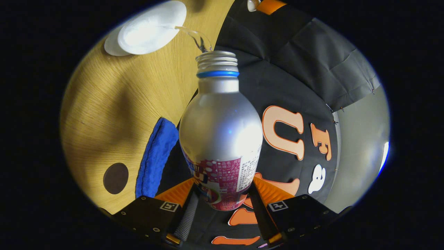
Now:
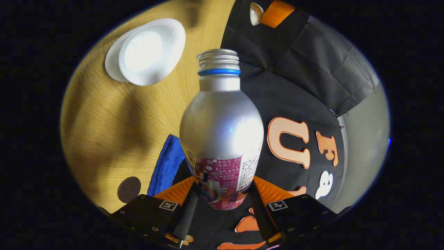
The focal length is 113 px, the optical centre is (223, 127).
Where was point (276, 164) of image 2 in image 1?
[270, 153]
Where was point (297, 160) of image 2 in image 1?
[291, 151]
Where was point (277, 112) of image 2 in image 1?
[272, 101]
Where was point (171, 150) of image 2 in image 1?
[161, 134]
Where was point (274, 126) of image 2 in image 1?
[269, 114]
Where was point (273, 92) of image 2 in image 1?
[269, 82]
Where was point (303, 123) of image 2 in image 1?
[298, 113]
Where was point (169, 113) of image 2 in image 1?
[161, 94]
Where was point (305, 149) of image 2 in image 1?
[299, 140]
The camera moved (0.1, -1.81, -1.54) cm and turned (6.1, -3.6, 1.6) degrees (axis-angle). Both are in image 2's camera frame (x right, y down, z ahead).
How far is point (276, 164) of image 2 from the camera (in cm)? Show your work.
Same point in image 1: (270, 153)
Lens distortion: too large to triangulate
Estimated depth ≈ 54.7 cm
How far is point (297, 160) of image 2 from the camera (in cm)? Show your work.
Same point in image 1: (291, 151)
Lens distortion: too large to triangulate
Estimated depth ≈ 55.7 cm
